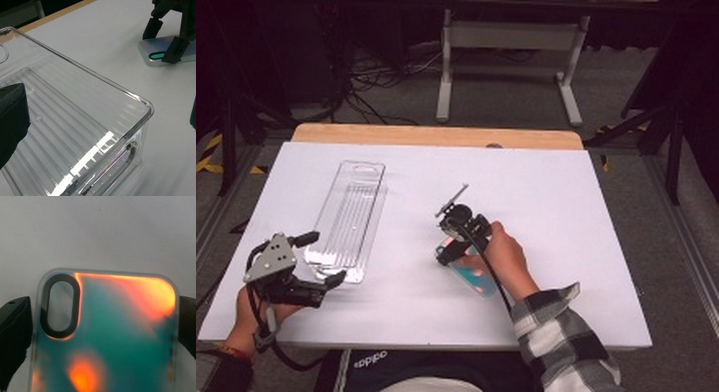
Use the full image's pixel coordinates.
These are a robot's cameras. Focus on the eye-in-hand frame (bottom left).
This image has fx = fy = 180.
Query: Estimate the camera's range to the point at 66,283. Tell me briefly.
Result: Measured from the camera, the point at 66,283 is 9.2 cm away.
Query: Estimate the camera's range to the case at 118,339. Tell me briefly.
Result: Measured from the camera, the case at 118,339 is 8.5 cm away.
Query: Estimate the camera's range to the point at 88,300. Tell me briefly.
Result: Measured from the camera, the point at 88,300 is 8.6 cm away.
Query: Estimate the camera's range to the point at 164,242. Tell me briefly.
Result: Measured from the camera, the point at 164,242 is 11.0 cm away.
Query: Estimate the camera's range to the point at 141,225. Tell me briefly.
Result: Measured from the camera, the point at 141,225 is 11.1 cm away.
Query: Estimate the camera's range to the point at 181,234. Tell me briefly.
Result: Measured from the camera, the point at 181,234 is 11.1 cm away.
